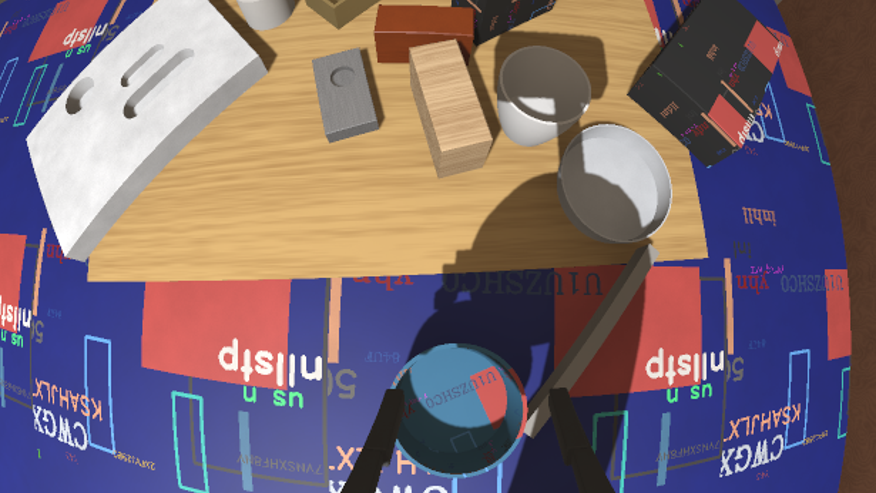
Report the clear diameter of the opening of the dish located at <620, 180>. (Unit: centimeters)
8.3
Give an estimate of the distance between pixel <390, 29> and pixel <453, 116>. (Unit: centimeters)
8.4
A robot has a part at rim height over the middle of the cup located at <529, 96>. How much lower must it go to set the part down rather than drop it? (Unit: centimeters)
4.6
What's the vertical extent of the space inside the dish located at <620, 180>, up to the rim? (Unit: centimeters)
1.5
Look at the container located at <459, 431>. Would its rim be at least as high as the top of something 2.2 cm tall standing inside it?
yes
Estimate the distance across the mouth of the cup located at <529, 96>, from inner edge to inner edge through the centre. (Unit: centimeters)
5.5
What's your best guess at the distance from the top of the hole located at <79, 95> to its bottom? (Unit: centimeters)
1.6
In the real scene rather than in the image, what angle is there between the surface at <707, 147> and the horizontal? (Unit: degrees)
90
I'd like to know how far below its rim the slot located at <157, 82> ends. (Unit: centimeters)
1.2
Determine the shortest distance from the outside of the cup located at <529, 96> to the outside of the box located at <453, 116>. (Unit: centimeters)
1.3
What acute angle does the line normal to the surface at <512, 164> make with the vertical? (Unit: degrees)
0
